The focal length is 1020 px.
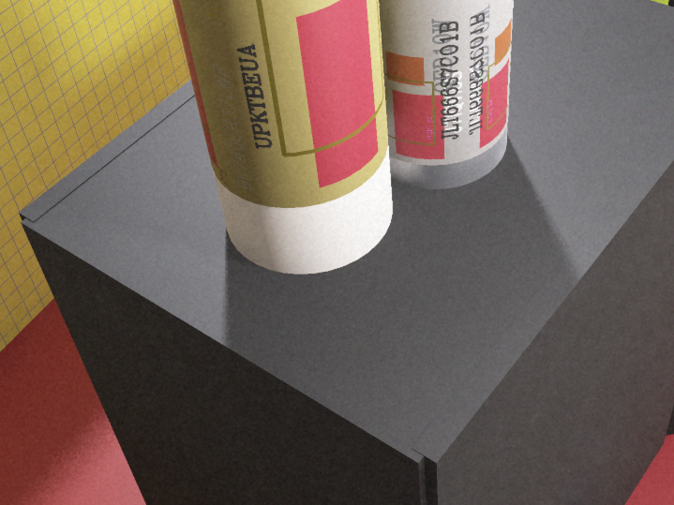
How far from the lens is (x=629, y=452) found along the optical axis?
68.8 cm

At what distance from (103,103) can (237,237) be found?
53.2cm

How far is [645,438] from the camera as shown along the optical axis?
2.353 ft

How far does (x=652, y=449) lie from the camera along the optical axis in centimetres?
76.6

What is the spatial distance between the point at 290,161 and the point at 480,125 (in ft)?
0.326

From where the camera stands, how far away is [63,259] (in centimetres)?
47.0

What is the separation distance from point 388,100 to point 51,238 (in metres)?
0.167

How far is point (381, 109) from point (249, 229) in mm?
75

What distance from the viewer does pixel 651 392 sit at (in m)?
0.661

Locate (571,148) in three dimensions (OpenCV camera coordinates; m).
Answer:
(0.109, -0.049, 0.476)

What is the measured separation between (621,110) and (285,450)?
0.227 metres

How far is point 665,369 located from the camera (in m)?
0.669

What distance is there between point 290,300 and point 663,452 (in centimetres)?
47.7

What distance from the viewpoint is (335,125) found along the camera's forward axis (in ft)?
1.255

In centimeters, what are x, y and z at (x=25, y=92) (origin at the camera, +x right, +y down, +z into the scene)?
(-25.8, -13.3, 83.9)

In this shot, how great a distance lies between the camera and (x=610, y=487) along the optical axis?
0.686 metres

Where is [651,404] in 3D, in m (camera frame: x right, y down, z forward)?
(0.210, 0.101, 0.682)

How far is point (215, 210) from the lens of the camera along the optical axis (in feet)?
1.537
